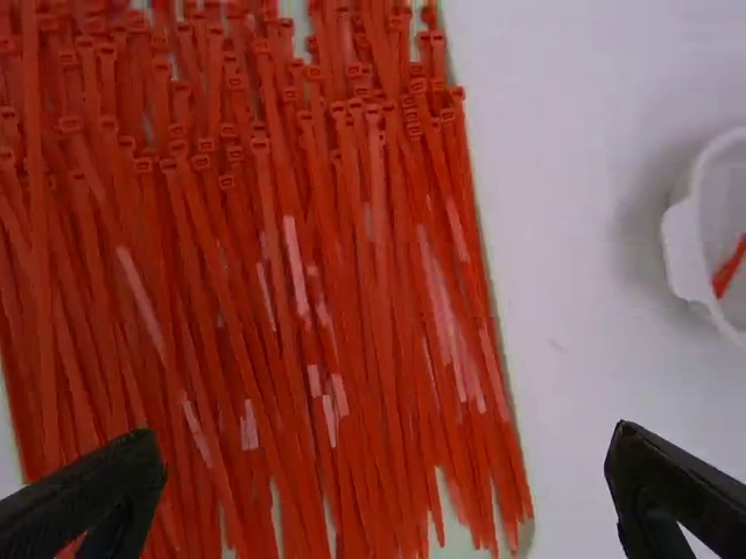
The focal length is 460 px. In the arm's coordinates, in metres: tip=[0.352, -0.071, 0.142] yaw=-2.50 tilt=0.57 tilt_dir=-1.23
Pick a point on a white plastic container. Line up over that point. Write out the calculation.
White plastic container: at (688, 233)
Where the gripper would land: (330, 370)
Error right in the image: about 0.211 m
Error up in the image: about 0.078 m
Image right, in the arm's axes = (cos(yaw), sin(yaw)) = (cos(-2.50), sin(-2.50)) = (-0.801, -0.598)
Image up, in the arm's axes = (-sin(yaw), cos(yaw)) = (0.598, -0.801)
Move = error right * image right + error up * image up = 0.211 * (-0.801, -0.598) + 0.078 * (0.598, -0.801) = (-0.122, -0.189) m
Goal = tip + move = (0.352, -0.071) + (-0.122, -0.189) = (0.230, -0.260) m
Length of the move = sqrt((-0.122)^2 + (-0.189)^2) = 0.225 m
Already lined up (within 0.02 m)? 0.225 >= 0.02, so no
